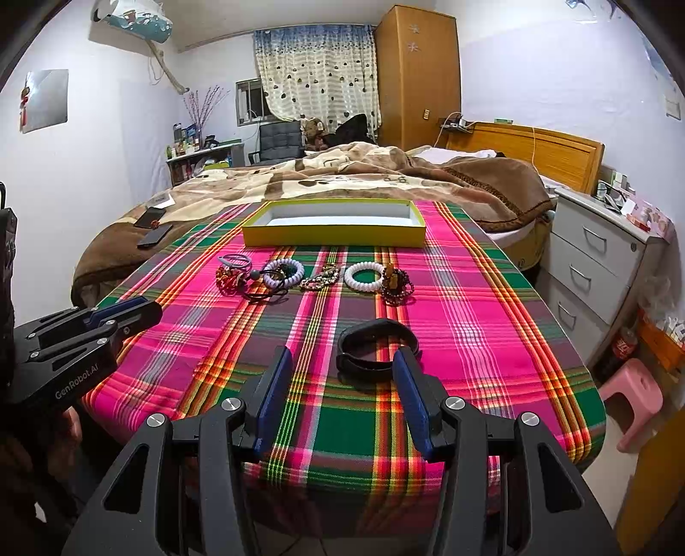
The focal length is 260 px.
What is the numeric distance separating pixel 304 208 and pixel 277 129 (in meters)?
2.407

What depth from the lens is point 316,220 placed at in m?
0.483

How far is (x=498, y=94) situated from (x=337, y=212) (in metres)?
1.776

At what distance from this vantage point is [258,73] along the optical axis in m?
2.013

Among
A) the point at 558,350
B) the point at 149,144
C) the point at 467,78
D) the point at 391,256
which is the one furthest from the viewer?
the point at 149,144

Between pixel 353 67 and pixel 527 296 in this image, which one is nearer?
pixel 527 296

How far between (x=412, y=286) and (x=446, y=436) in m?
0.212

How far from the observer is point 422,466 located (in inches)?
4.89

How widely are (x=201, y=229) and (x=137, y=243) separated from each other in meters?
0.332

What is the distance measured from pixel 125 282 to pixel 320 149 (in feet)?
7.865

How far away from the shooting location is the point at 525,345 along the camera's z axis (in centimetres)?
19.9

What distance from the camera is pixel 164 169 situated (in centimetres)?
194.8

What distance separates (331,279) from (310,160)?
4.351 ft

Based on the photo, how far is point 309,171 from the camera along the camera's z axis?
1.241 m

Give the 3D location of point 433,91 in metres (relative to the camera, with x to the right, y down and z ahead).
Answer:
(0.781, -1.633, 1.653)

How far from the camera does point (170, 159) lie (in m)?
1.960

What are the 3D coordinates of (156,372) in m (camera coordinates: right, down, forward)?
(-0.164, 0.077, 0.184)

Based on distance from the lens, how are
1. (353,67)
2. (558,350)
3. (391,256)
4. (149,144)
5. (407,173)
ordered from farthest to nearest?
1. (353,67)
2. (149,144)
3. (407,173)
4. (391,256)
5. (558,350)

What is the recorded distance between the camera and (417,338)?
0.724 feet

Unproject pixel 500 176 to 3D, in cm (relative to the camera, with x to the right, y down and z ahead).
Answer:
(61.9, -42.5, 81.6)

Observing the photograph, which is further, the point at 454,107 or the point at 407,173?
the point at 454,107

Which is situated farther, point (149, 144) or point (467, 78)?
point (149, 144)

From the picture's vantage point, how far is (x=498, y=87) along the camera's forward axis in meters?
1.179
